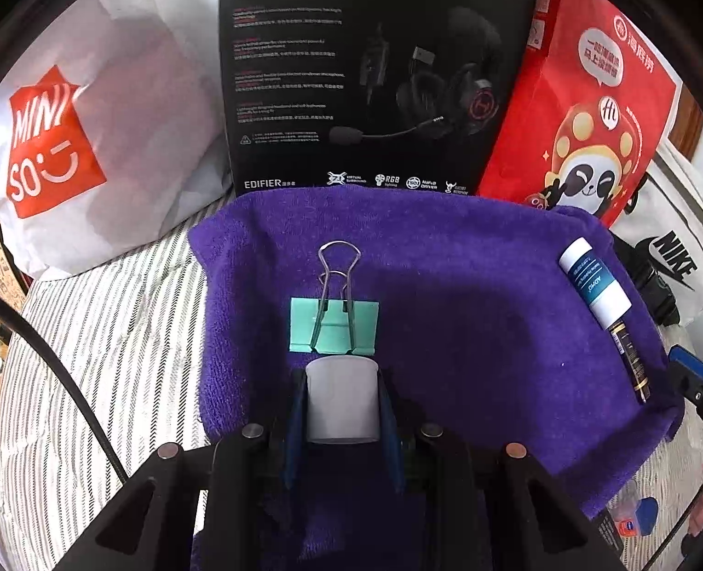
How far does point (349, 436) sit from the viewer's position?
0.093 m

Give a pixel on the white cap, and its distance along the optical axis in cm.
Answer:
(343, 402), 9.9 cm

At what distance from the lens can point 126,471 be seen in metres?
0.084

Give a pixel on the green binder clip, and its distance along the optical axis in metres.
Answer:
[334,325], 0.130 metres

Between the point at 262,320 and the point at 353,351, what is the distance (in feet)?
0.148

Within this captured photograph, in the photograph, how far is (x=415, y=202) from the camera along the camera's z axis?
17.5 centimetres

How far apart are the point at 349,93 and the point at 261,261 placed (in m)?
0.125

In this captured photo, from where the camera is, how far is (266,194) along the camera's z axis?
158 mm

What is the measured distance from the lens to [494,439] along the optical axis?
0.373ft

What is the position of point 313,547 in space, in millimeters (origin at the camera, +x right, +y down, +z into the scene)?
(-14, 105, 76)

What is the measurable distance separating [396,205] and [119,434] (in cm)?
21.2

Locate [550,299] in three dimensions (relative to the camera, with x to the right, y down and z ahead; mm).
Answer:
(153, 8, 177)

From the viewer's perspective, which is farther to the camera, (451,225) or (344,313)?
(451,225)

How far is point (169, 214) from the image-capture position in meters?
0.171

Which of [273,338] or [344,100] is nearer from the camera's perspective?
[273,338]

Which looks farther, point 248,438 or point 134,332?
point 134,332

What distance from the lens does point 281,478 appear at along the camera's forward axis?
0.061m

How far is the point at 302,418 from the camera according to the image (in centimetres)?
9.4

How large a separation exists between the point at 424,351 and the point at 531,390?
0.072 metres
